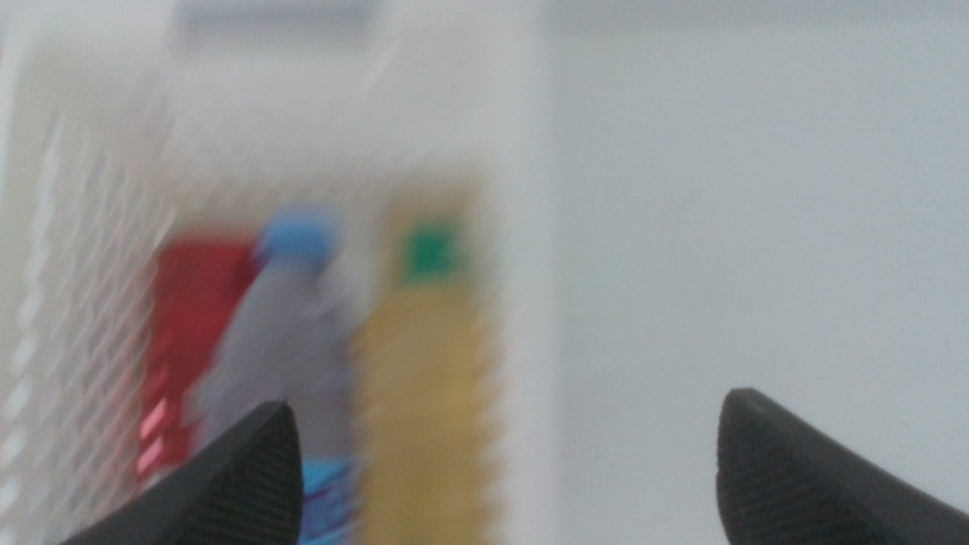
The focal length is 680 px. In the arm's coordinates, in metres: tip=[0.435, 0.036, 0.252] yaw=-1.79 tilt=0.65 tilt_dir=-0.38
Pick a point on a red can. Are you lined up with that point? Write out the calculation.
Red can: at (190, 341)
Where the gripper would land, going straight down: (443, 462)
Error right in the picture ≈ -0.119 m
Error up in the picture ≈ 0.057 m
Picture right, in the arm's axes = (cos(yaw), sin(yaw)) = (cos(-1.79), sin(-1.79)) = (-0.217, -0.976)
Picture up, in the arm's axes = (-sin(yaw), cos(yaw)) = (0.976, -0.217)
Move = error right × picture right + error up × picture up = -0.119 × (-0.217, -0.976) + 0.057 × (0.976, -0.217) = (0.081, 0.104) m
Goal = tip + move = (0.435, 0.036) + (0.081, 0.104) = (0.516, 0.140) m
Distance to move = √(0.081² + 0.104²) = 0.132 m
Lined up (within 0.02 m)? 0.132 ≥ 0.02, so no
